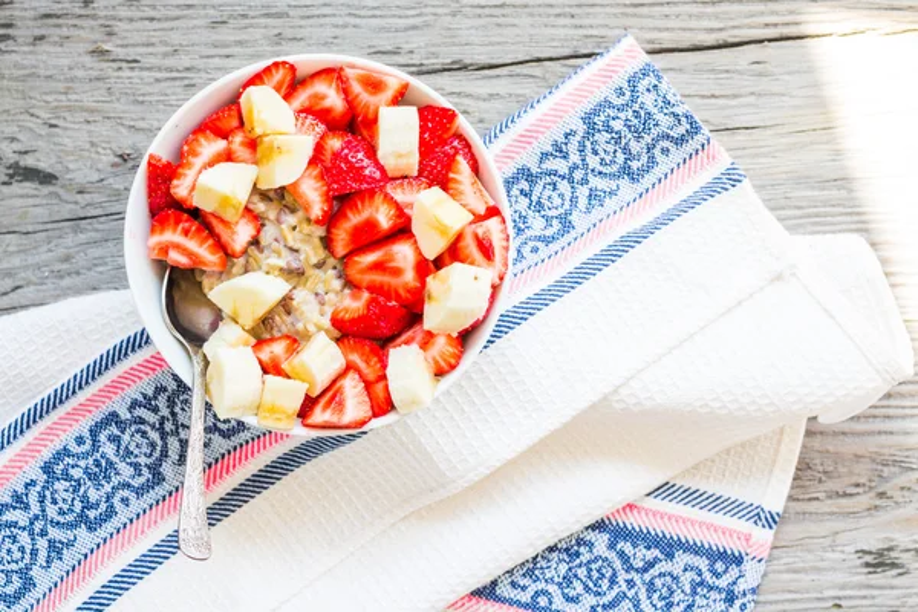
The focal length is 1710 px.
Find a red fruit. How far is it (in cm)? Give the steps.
Pixel: (390, 270)
Opposite edges: (345, 263), (432, 273)
Size in the image = sqrt((432 - 345)**2 + (273 - 263)**2) = 88 px
Real size ~ 3.6 cm
Distance = focal length * real size / size in the image = 1710 * 3.6 / 88 = 70.0 cm
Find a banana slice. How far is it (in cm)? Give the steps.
Pixel: (248, 297)
Opposite edges: (214, 303), (289, 288)
Size in the image = sqrt((289 - 214)**2 + (303 - 288)**2) = 76 px
Real size ~ 3.1 cm
Distance = focal length * real size / size in the image = 1710 * 3.1 / 76 = 69.8 cm
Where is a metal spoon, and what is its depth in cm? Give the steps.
Pixel: (193, 334)
Opposite edges: (184, 270), (199, 557)
Size in the image = sqrt((199 - 184)**2 + (557 - 270)**2) = 287 px
Real size ~ 12.3 cm
Distance = focal length * real size / size in the image = 1710 * 12.3 / 287 = 73.3 cm
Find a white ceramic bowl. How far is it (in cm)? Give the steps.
Pixel: (170, 149)
Opposite edges: (124, 231), (498, 179)
Size in the image = sqrt((498 - 124)**2 + (231 - 179)**2) = 378 px
Real size ~ 15.8 cm
Distance = focal length * real size / size in the image = 1710 * 15.8 / 378 = 71.5 cm
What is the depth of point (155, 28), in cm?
83.8
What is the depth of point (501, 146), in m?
0.833
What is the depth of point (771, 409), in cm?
82.5
